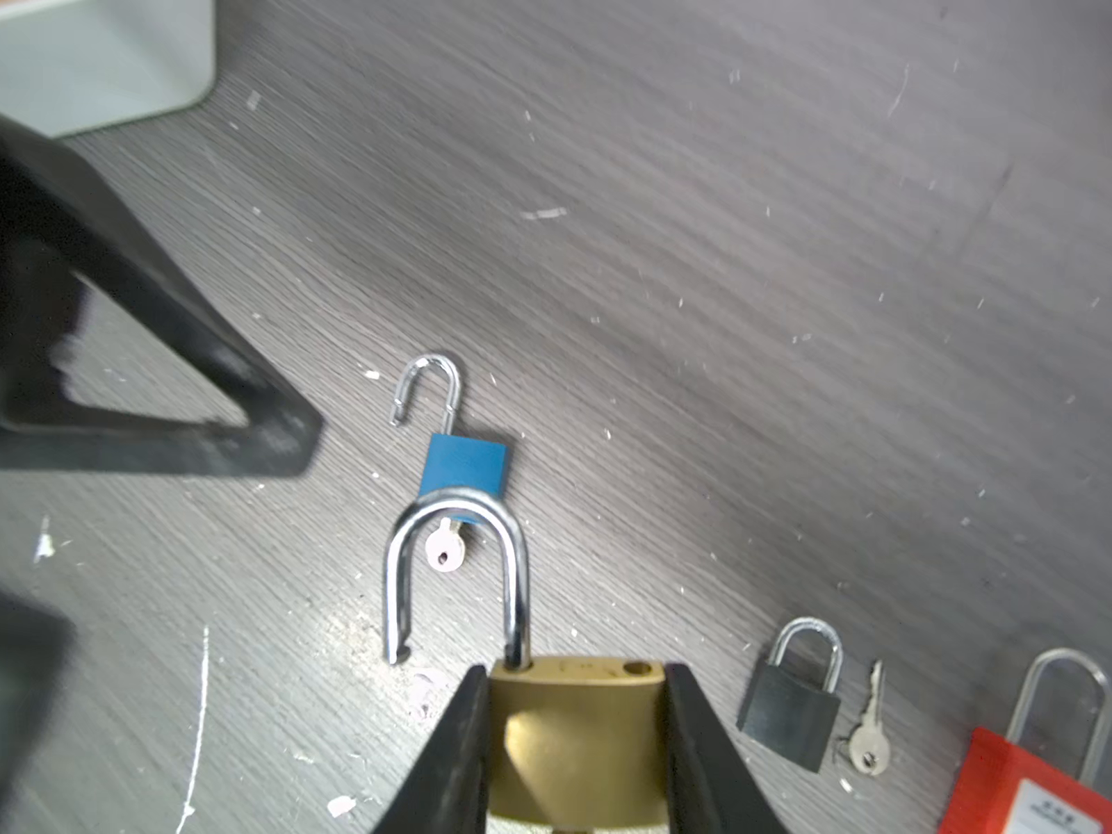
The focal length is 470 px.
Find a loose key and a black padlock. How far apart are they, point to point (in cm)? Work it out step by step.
Loose key: pixel (869, 743), depth ≈ 18.7 cm
Black padlock: pixel (793, 714), depth ≈ 18.1 cm
Difference in the image plane ≈ 3.7 cm
Depth difference = 18.7 - 18.1 = 0.6 cm
Total distance = √(difference in the image plane² + depth difference²) = √(3.7² + 0.6²) = 3.7 cm
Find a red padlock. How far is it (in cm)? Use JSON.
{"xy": [1023, 788], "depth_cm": 16.5}
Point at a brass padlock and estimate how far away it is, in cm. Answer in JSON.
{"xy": [575, 729], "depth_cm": 8.5}
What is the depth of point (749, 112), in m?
0.246
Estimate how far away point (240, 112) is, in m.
0.270
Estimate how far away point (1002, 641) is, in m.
0.192
